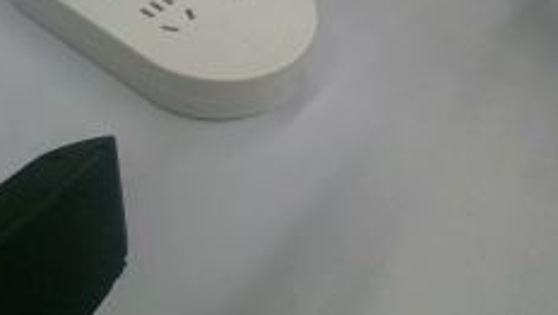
How distant is the spot at <174, 114> from the spot at <270, 75>? Measure in inches. Use a full sentence.
The actual distance between the spot at <270, 75> and the spot at <174, 114> is close to 2.0 inches.
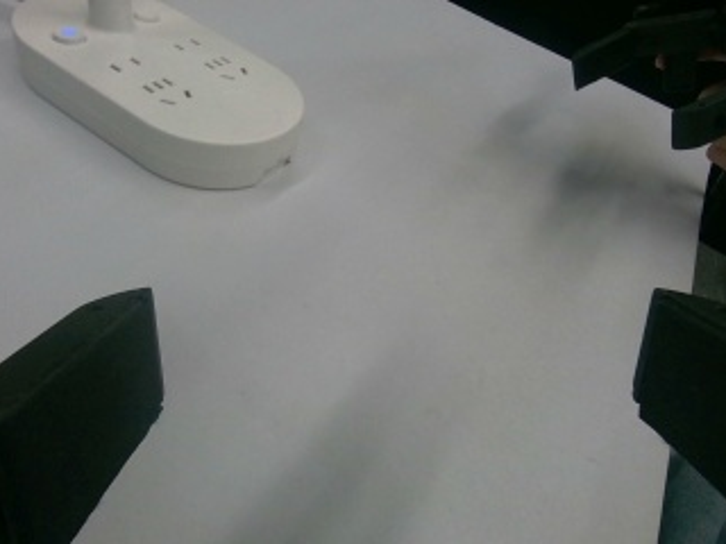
How distant is the spot at <561, 96> from the spot at <107, 89>? Measure in inches. Use a full sentence.
The actual distance between the spot at <107, 89> and the spot at <561, 96> is close to 15.1 inches.
